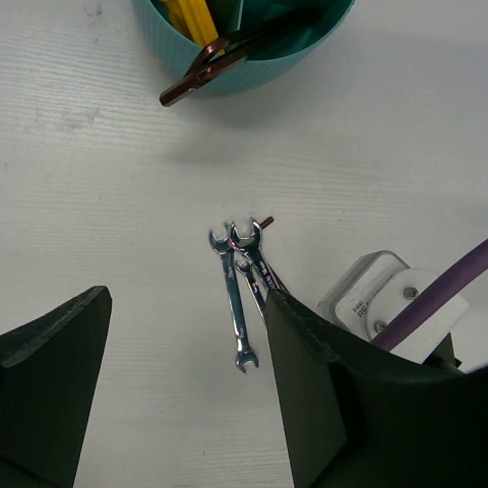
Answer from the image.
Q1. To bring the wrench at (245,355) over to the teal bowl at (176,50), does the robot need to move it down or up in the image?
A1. up

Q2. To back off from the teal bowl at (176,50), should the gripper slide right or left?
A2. right

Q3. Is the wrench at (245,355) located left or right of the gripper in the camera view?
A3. right

